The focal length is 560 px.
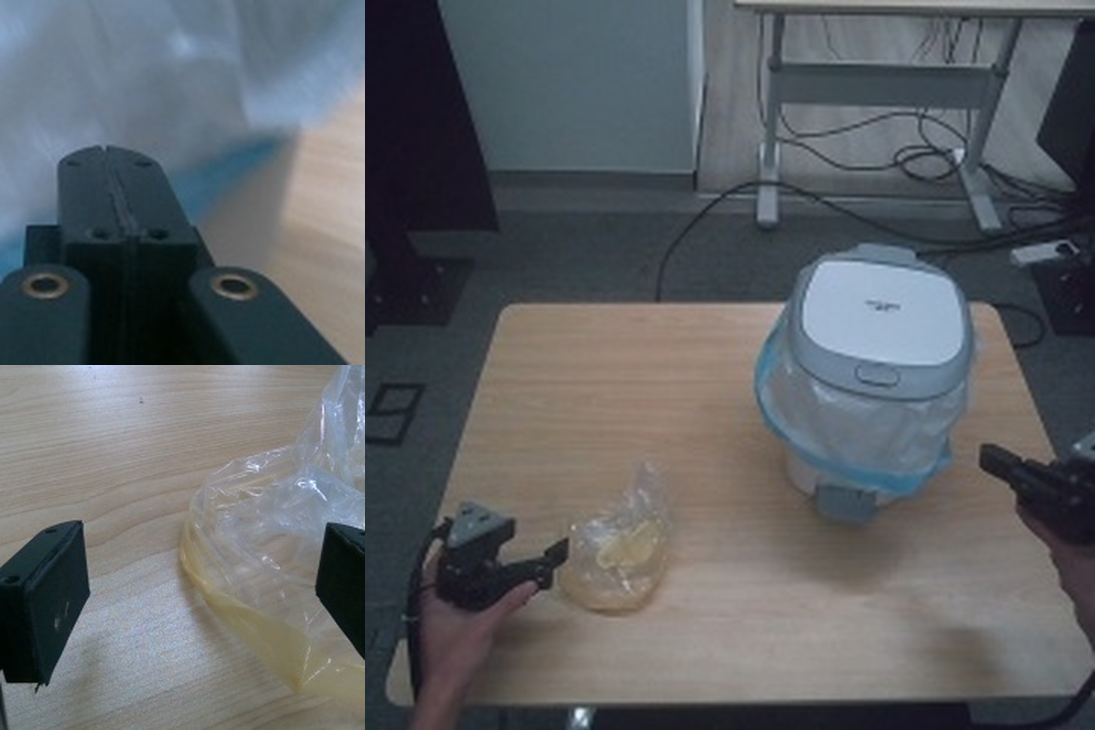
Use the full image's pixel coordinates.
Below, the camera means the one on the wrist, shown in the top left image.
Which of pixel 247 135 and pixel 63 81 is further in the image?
pixel 247 135

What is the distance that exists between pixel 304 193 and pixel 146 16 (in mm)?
273

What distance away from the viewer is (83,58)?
0.464 ft

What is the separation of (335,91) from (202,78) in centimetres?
5.6

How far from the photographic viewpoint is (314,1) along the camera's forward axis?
0.572 ft

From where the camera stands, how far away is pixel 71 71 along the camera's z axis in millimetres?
142

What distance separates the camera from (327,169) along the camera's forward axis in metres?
0.416

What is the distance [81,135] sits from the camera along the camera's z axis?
15.1 cm

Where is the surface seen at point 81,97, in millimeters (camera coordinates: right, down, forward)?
(-27, -23, 147)

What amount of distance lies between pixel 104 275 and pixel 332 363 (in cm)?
3.1

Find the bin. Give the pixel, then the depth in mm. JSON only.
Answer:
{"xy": [91, 47], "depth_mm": 140}

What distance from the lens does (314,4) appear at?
0.175 m

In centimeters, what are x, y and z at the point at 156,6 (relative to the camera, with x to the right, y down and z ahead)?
(-0.7, -4.4, 14.2)

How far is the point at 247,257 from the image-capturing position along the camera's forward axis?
0.313 meters

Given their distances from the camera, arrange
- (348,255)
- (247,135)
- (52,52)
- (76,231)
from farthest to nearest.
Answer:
1. (348,255)
2. (247,135)
3. (52,52)
4. (76,231)

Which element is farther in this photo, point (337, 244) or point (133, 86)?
point (337, 244)

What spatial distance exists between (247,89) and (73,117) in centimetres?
5.4

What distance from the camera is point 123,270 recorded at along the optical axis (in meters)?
0.080
